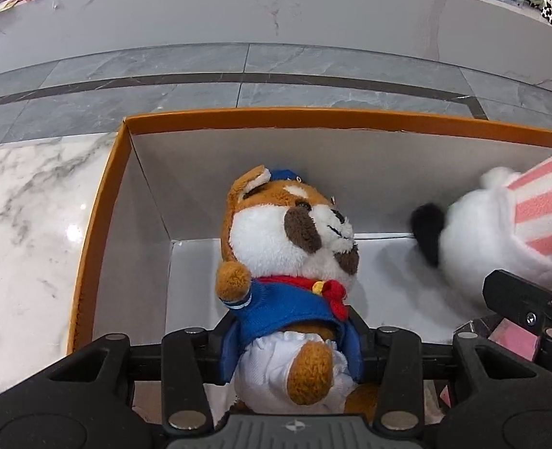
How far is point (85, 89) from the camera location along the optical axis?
104.3 centimetres

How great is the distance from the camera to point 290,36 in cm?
113.3

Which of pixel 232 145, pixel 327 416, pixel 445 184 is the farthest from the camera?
pixel 445 184

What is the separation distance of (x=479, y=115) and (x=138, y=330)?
46.83 inches

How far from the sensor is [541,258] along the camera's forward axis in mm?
138

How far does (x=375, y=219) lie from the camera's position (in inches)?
9.30

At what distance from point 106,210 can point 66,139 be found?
0.243 meters

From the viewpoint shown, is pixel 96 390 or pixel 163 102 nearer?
pixel 96 390

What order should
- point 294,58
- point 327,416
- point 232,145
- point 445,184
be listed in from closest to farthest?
point 327,416 → point 232,145 → point 445,184 → point 294,58

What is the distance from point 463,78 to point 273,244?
4.334 feet

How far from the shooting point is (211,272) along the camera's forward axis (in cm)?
24.0

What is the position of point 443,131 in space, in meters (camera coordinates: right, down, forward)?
(0.087, -0.050, 0.171)

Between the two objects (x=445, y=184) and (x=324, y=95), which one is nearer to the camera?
(x=445, y=184)

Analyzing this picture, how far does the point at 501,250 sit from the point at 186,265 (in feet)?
0.641

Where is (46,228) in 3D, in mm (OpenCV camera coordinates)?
(-194, 3, 260)

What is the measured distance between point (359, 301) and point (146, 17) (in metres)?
1.234

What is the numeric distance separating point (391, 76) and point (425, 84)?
4.73 inches

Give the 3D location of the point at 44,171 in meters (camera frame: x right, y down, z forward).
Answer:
(-0.225, -0.051, 0.295)

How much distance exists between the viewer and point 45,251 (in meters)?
0.249

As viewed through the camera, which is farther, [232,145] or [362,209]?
[362,209]

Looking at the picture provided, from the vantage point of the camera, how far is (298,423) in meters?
0.060

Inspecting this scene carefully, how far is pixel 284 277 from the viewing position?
5.35 inches

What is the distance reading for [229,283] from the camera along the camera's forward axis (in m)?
0.121
